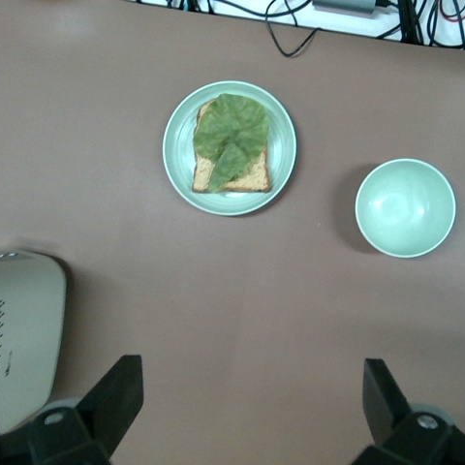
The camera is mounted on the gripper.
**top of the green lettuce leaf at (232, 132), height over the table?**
4.1 cm

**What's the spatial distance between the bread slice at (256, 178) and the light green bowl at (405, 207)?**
22.4 cm

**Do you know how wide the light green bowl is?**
13.1 cm

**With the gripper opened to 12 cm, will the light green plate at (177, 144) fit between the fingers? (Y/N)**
N

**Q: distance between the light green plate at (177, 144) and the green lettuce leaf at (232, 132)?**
9.0 cm

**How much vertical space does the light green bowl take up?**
4.9 cm

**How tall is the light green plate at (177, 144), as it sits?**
2.1 cm

